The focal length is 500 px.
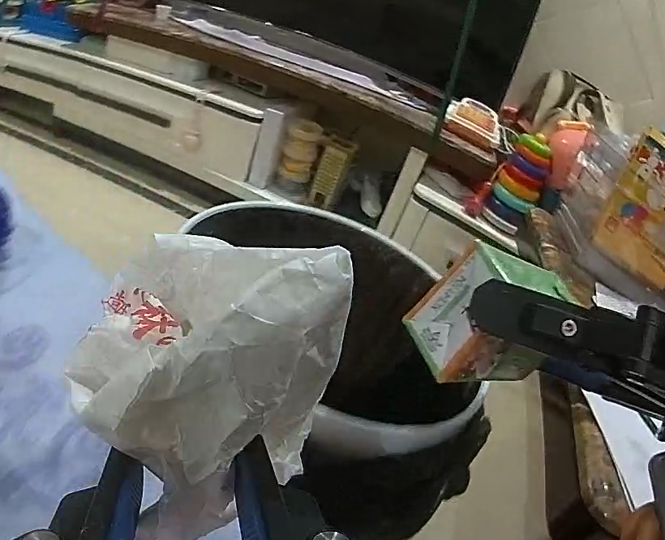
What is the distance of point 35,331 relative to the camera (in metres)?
0.202

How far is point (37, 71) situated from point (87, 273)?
1471 mm

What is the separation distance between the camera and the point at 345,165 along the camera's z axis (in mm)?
1286

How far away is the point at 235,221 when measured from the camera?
1.070ft

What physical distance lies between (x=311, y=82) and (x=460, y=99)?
0.380 metres

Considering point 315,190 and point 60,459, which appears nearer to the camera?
point 60,459

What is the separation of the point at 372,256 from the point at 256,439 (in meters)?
0.282

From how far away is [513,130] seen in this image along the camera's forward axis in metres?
1.204

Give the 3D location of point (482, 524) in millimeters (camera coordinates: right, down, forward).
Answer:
(213, 308, 565)

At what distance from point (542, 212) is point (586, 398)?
53.5 centimetres

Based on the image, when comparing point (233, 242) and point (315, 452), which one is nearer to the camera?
point (315, 452)

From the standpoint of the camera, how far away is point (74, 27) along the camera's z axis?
4.242ft

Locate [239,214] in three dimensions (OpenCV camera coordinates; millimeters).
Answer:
(-61, -37, 328)

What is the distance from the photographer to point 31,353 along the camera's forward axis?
0.629 feet

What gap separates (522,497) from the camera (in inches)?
21.17

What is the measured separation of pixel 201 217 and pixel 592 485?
36.5 cm

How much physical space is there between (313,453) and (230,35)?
1.292m

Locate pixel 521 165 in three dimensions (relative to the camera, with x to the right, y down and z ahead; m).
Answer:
(0.451, -0.244, 1.092)

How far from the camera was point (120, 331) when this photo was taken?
3.68 inches

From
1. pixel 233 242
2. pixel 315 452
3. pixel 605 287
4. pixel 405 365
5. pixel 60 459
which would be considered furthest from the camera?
pixel 605 287

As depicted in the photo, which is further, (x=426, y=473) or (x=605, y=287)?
(x=605, y=287)

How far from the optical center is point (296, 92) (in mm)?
1202

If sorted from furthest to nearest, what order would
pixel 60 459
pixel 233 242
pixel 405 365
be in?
1. pixel 405 365
2. pixel 233 242
3. pixel 60 459
